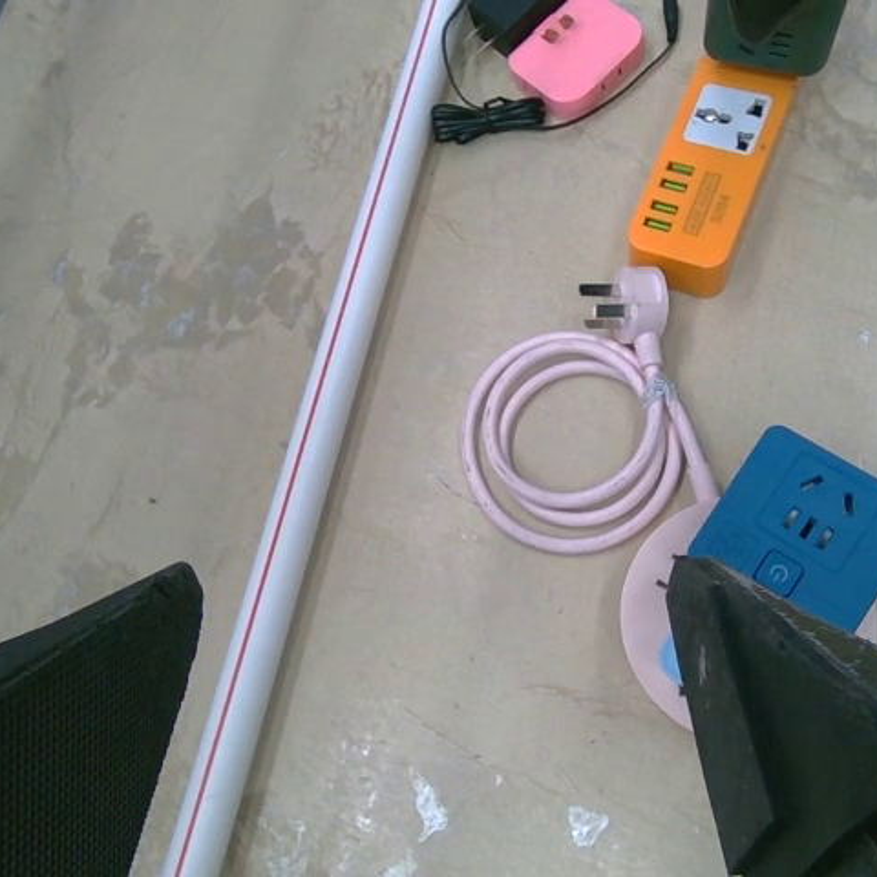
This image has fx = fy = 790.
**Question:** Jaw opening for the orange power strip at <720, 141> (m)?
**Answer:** 0.049 m

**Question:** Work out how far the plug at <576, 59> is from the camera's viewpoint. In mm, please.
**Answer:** 422 mm

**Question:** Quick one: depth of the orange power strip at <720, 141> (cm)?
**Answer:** 37.3 cm

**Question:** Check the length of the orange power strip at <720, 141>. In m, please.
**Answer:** 0.112 m

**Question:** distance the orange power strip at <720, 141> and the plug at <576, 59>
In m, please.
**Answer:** 0.102 m

